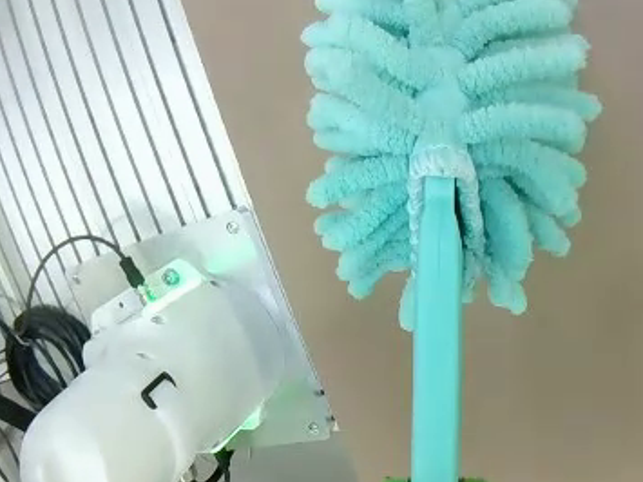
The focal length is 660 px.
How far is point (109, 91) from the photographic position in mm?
600

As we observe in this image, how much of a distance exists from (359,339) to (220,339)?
171mm

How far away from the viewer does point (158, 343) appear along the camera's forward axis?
51.2cm

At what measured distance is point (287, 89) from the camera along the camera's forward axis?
0.386m

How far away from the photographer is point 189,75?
565mm

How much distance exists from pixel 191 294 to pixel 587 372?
34.9 cm

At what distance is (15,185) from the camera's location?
2.246ft

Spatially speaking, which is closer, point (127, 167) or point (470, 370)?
point (470, 370)

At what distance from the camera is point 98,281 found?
66.7cm

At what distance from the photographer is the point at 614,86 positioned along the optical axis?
1.035 ft

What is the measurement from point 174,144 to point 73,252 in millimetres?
189

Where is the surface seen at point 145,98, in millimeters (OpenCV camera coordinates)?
(-164, -134, 588)

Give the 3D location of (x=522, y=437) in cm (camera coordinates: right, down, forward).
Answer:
(13.1, 12.8, 39.9)

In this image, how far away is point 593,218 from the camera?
1.122 ft

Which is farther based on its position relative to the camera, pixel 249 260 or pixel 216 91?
pixel 249 260

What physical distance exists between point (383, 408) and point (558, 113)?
333 millimetres

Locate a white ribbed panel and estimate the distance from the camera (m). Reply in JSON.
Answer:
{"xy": [82, 95], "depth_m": 0.613}

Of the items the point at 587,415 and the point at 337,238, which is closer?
the point at 337,238
